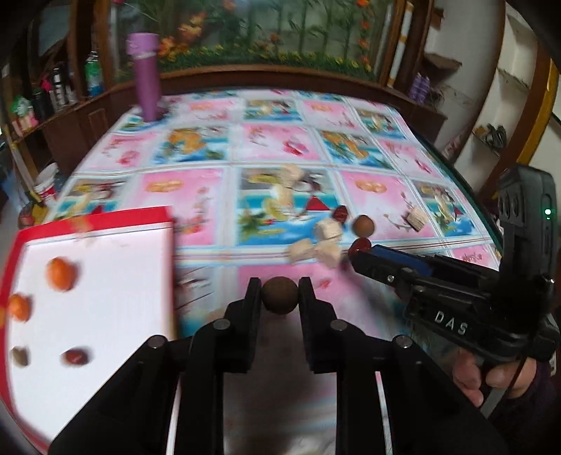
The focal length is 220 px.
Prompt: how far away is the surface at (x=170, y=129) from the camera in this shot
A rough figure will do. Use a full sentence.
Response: The surface at (x=170, y=129) sits 35 cm from the camera.

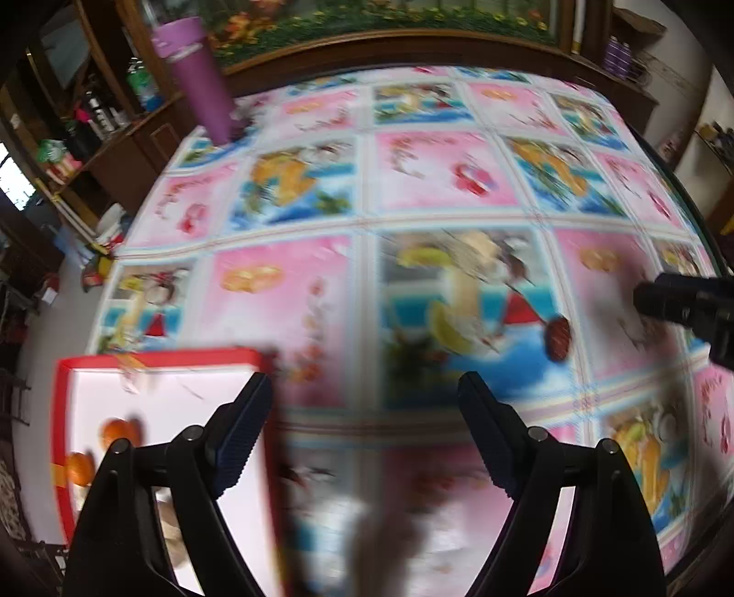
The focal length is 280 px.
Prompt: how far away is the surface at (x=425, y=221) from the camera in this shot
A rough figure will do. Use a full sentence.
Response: The surface at (x=425, y=221) sits 21 cm from the camera.

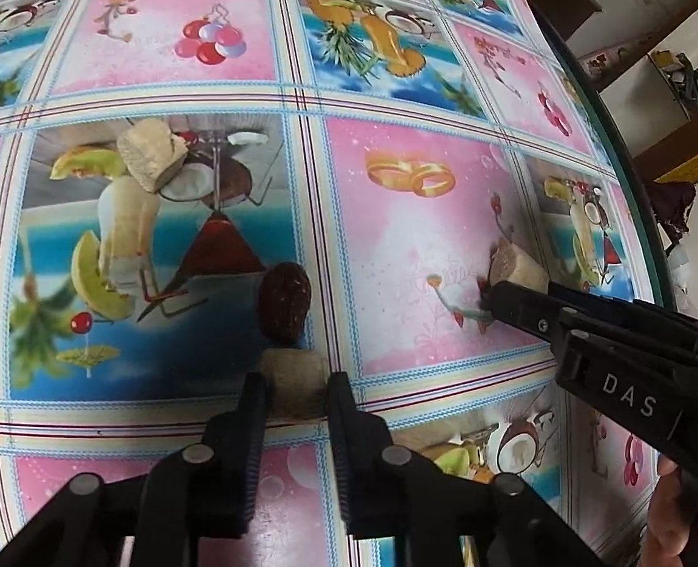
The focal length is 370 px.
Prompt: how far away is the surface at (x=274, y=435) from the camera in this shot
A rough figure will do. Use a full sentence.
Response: The surface at (x=274, y=435) sits 13 cm from the camera.

